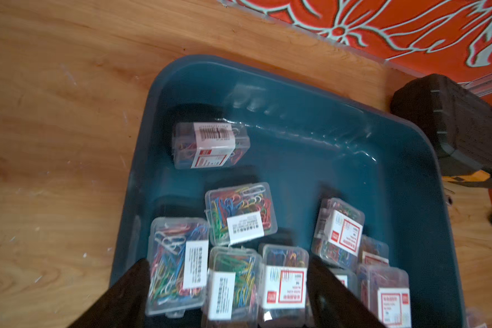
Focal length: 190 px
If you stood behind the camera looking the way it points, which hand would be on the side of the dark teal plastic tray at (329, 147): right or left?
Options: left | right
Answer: right
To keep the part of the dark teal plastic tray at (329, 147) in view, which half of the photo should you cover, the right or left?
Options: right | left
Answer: left
